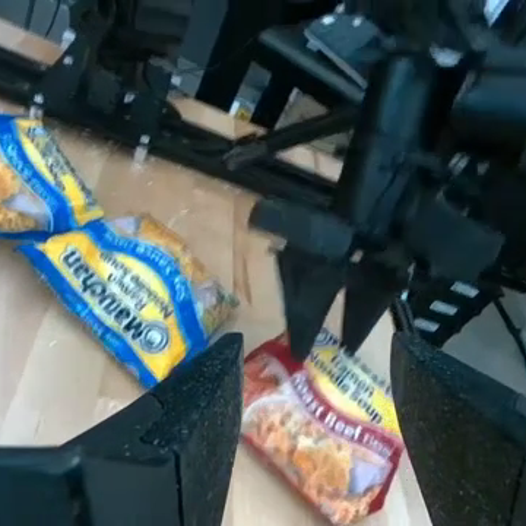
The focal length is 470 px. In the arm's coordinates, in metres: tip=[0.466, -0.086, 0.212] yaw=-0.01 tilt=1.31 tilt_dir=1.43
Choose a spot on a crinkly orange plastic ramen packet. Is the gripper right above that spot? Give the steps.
Crinkly orange plastic ramen packet: at (320, 430)
Where the gripper would land: below the image
Offset right in the image ~ 0.112 m
Offset up in the image ~ 0.119 m
Image right, in the arm's axes = (cos(yaw), sin(yaw)) = (cos(-0.01), sin(-0.01)) = (1.000, -0.010)
Image up, in the arm's axes = (-sin(yaw), cos(yaw)) = (0.010, 1.000)
Move = offset right * image right + offset up * image up = 0.112 * (1.000, -0.010) + 0.119 * (0.010, 1.000) = (0.113, 0.118) m
New position = tip + move = (0.466, -0.086) + (0.113, 0.118) = (0.579, 0.032) m
Length of the move = sqrt(0.113**2 + 0.118**2) = 0.163 m
Lined up (within 0.02 m)? 0.163 >= 0.02, so no
